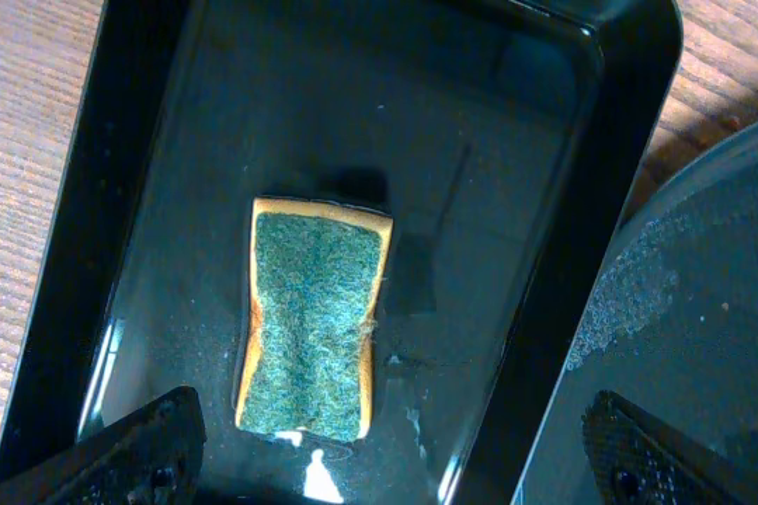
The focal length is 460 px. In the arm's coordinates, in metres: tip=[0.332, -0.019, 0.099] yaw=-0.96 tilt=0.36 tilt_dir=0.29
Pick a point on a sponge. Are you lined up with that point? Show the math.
Sponge: at (317, 240)
Going straight down, the gripper lands at: (368, 315)
Gap right in the image ≈ -0.020 m
Gap up in the image ≈ 0.030 m
Image right, in the arm's axes = (cos(yaw), sin(yaw)) = (cos(-0.96), sin(-0.96)) = (0.574, -0.819)
Image up, in the arm's axes = (-sin(yaw), cos(yaw)) = (0.819, 0.574)
Move = gap right * image right + gap up * image up = -0.020 * (0.574, -0.819) + 0.030 * (0.819, 0.574) = (0.013, 0.034) m
New position = tip + move = (0.332, -0.019) + (0.013, 0.034) = (0.345, 0.015) m
Length of the move = sqrt(0.013^2 + 0.034^2) = 0.036 m
Lined up (within 0.02 m)? 0.036 >= 0.02, so no
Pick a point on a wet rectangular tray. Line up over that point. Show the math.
Wet rectangular tray: at (455, 114)
Going straight down, the gripper lands at: (368, 315)
Gap right in the image ≈ 0.039 m
Gap up in the image ≈ 0.082 m
Image right, in the arm's axes = (cos(yaw), sin(yaw)) = (cos(-0.96), sin(-0.96)) = (0.574, -0.819)
Image up, in the arm's axes = (-sin(yaw), cos(yaw)) = (0.819, 0.574)
Move = gap right * image right + gap up * image up = 0.039 * (0.574, -0.819) + 0.082 * (0.819, 0.574) = (0.090, 0.015) m
New position = tip + move = (0.332, -0.019) + (0.090, 0.015) = (0.422, -0.004) m
Length of the move = sqrt(0.090^2 + 0.015^2) = 0.091 m
Lined up before moving (within 0.02 m)? 0.091 >= 0.02, so no
